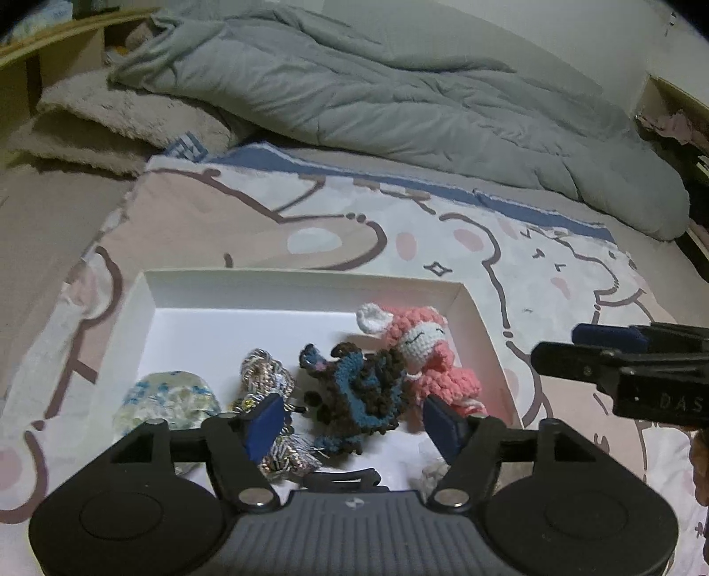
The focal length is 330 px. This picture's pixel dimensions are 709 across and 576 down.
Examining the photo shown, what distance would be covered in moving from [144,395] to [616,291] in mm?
688

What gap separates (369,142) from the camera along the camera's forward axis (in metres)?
0.562

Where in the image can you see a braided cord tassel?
[266,377]

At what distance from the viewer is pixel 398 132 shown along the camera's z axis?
0.559 meters

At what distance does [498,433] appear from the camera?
0.087 m

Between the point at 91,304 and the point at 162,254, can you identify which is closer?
the point at 91,304

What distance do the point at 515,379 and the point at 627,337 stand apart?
16.5 cm

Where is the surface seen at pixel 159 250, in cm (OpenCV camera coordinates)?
(-21.9, -8.3, 31.9)

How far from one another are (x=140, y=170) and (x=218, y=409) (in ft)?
1.462

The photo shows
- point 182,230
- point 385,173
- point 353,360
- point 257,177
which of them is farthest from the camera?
point 385,173

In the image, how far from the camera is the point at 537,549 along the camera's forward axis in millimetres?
41

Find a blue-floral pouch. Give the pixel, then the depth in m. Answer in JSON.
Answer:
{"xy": [169, 395], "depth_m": 0.204}

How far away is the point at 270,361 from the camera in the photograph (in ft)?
0.755

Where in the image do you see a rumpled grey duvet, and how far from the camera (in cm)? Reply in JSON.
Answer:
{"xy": [399, 102], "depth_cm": 56.6}

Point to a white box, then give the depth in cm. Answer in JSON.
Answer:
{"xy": [310, 284], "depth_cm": 29.5}

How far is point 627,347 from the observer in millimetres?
153

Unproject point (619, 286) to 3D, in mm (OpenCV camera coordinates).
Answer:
(497, -70, 471)

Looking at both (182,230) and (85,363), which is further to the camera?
(182,230)

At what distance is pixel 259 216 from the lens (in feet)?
1.289

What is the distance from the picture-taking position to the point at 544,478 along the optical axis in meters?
0.060

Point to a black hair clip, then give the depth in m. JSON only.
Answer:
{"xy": [341, 479], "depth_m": 0.202}

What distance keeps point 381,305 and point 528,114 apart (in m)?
0.789

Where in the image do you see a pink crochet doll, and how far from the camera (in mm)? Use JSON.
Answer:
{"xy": [426, 355], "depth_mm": 260}
